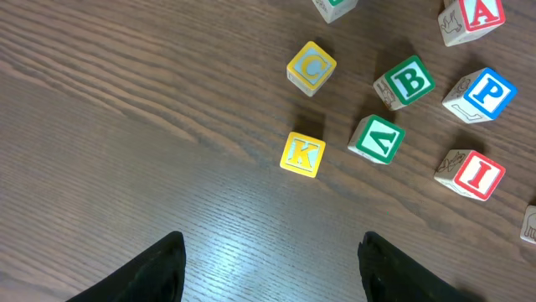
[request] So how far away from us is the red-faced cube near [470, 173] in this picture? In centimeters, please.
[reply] About 21cm
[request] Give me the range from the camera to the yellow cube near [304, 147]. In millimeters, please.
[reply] About 216mm
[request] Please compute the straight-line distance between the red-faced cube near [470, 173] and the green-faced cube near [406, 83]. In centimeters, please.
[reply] About 8cm
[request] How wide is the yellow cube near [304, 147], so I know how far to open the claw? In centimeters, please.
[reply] About 3cm
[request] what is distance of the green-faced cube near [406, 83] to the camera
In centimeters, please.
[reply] About 21cm
